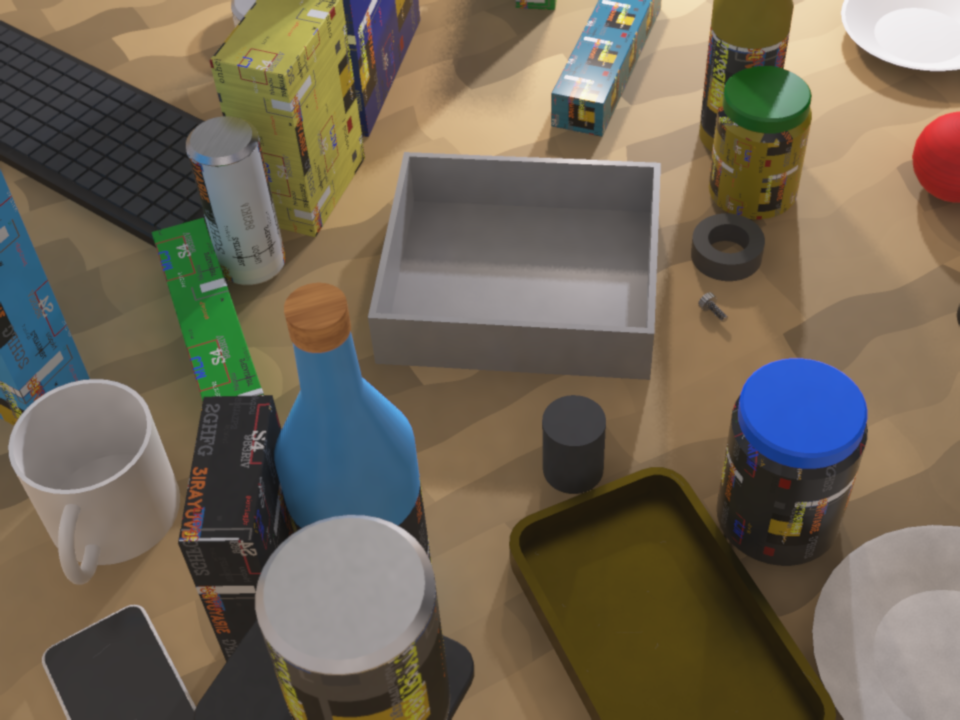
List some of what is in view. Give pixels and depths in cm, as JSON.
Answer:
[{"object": "jar", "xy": [791, 461], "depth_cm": 78.8}, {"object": "mug", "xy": [87, 454], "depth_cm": 94.3}]

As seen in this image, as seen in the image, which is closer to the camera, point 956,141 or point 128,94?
point 956,141

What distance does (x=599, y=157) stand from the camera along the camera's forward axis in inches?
44.72

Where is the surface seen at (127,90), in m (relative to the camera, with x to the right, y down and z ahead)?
(-0.315, -0.240, 1.194)

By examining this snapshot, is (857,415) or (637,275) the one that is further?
(637,275)

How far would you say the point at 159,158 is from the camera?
113.4 centimetres

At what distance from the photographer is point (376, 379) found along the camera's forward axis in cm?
99.1

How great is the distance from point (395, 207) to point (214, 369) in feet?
0.633

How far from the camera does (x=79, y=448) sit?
3.064 ft

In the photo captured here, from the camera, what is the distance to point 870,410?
3.129 feet

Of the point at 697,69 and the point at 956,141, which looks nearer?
the point at 956,141

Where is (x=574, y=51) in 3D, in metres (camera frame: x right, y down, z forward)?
(0.083, -0.270, 1.169)

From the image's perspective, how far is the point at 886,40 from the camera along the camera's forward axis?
1.213 metres

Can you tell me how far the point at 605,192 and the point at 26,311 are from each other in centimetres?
45.5

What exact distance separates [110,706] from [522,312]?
1.352ft

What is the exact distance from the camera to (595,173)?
106.1cm

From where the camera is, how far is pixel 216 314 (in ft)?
3.237

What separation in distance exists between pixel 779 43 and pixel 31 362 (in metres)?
0.609
